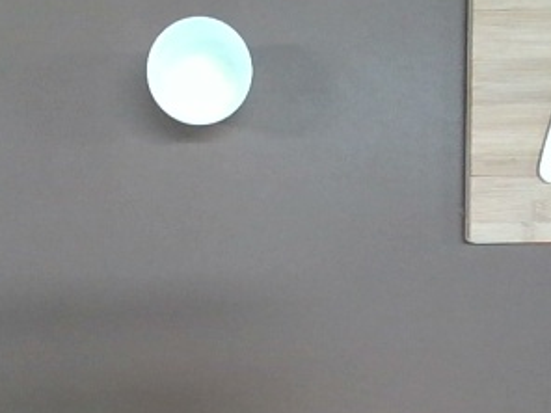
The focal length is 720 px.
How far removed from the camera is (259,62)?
0.61m

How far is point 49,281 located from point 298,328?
220mm

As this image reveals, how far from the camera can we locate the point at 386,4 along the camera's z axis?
61.0 cm

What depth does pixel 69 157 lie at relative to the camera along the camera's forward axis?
615 mm

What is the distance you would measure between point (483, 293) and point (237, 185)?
0.23 metres

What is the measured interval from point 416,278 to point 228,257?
0.16m

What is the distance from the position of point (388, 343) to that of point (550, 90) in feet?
0.81

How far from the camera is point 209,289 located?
0.62 meters

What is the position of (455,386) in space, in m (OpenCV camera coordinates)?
(0.156, 0.157, 0.617)

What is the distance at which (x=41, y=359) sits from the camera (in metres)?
0.62

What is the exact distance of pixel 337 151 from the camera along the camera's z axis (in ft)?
2.01

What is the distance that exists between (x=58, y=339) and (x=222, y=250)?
16.5cm

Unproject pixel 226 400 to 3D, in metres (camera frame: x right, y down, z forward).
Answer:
(-0.044, 0.171, 0.619)

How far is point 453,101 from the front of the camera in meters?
0.61

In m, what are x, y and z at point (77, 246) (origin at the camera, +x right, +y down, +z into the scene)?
(-0.171, 0.035, 0.616)

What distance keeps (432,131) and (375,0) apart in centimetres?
11.6

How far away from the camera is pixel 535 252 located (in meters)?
0.61

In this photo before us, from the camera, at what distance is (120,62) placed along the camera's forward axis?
61.3 centimetres
